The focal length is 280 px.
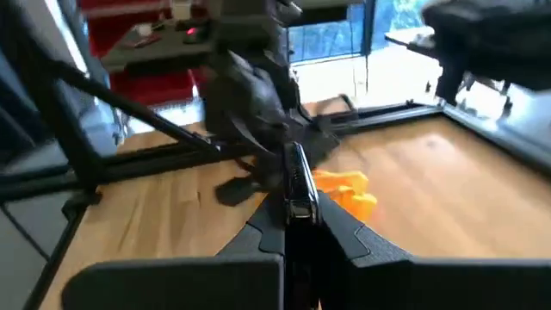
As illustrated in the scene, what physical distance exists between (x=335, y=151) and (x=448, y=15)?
0.988 meters

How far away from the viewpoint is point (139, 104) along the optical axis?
0.476 metres

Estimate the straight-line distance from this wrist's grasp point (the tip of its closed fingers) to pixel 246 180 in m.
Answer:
0.226

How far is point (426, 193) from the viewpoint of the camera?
43.0 cm

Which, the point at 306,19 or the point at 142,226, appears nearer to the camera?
the point at 142,226

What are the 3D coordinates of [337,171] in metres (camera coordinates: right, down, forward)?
(0.108, 0.029, 0.501)

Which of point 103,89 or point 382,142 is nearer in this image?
point 103,89

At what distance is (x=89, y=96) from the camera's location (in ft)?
1.444

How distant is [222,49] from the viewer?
325 millimetres

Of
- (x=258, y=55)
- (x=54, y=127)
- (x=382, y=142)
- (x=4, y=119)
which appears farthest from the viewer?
(x=4, y=119)

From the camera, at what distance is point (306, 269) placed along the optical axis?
0.264 feet

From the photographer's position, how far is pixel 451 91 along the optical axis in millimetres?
1122

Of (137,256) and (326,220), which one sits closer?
(326,220)

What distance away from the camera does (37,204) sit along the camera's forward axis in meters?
0.501

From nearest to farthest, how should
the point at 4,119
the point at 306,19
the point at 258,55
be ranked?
the point at 258,55, the point at 306,19, the point at 4,119

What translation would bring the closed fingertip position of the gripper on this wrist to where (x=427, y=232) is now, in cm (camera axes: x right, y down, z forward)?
(19.1, 8.4, 26.2)

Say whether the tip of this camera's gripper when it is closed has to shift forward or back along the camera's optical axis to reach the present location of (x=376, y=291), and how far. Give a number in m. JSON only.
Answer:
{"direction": "back", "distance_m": 0.066}

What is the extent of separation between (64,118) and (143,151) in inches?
6.43

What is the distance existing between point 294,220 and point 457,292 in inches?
1.79

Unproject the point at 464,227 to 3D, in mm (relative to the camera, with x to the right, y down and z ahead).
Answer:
(252, 97, 371)

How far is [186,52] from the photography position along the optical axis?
2.792 feet

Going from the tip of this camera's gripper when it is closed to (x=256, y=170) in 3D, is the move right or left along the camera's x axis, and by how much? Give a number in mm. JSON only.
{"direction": "left", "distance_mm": 35}

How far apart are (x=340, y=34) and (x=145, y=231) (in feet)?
11.209

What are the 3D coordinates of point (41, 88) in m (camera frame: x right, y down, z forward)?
(-0.347, -0.099, 0.407)

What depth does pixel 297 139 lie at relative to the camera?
1.012 ft

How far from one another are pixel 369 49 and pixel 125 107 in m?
3.570

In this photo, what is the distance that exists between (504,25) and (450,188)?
0.834 meters
